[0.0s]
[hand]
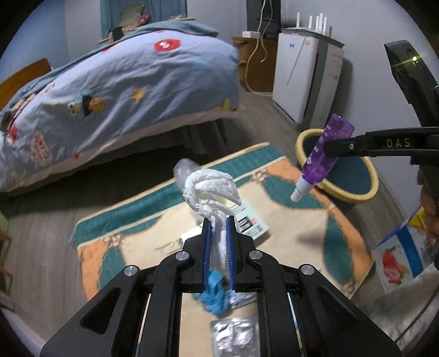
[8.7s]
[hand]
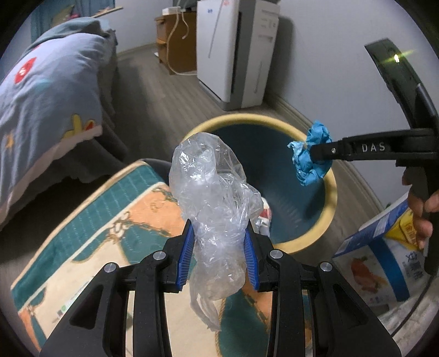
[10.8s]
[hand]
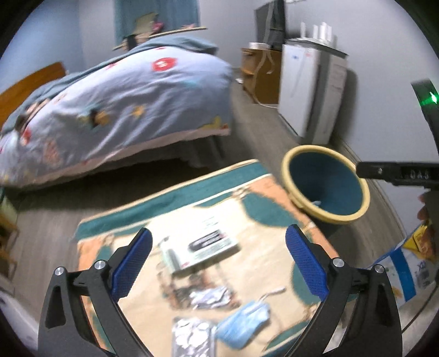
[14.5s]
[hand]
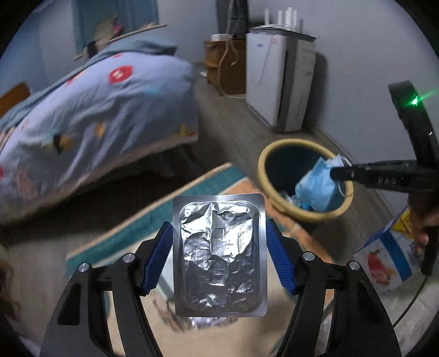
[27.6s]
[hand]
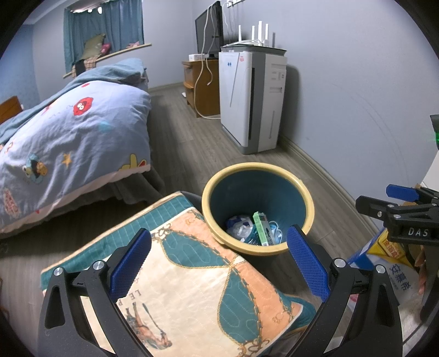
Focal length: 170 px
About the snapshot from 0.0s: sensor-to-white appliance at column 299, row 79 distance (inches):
28.5
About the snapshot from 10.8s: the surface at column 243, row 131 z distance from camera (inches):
40.2
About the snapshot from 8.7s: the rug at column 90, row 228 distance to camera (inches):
7.8
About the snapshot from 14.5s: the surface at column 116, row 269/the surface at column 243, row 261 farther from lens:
surface at column 243, row 261
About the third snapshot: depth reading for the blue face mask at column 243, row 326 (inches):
6.8
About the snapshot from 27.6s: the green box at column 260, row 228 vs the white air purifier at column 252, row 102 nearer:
green box
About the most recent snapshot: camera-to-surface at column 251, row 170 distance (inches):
18.2
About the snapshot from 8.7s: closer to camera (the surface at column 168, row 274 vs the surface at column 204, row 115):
surface at column 168, row 274
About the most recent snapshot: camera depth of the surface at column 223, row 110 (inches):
41.8
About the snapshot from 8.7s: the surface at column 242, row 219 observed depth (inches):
4.4
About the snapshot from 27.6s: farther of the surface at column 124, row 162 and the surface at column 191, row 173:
surface at column 191, row 173
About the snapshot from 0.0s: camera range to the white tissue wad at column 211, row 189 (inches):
5.0
